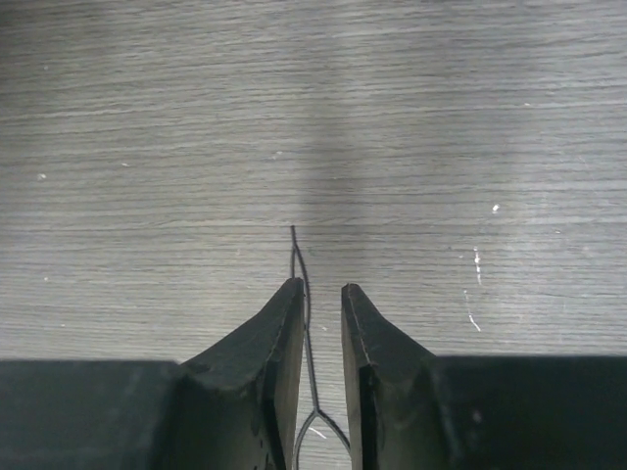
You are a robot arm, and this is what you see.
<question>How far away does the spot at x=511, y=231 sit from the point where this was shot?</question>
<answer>Roughly 171mm.</answer>
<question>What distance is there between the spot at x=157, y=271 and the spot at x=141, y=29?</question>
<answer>Roughly 108mm.</answer>
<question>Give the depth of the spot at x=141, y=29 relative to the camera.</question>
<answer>Roughly 182mm.</answer>
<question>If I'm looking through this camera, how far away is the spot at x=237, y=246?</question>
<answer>Roughly 196mm.</answer>
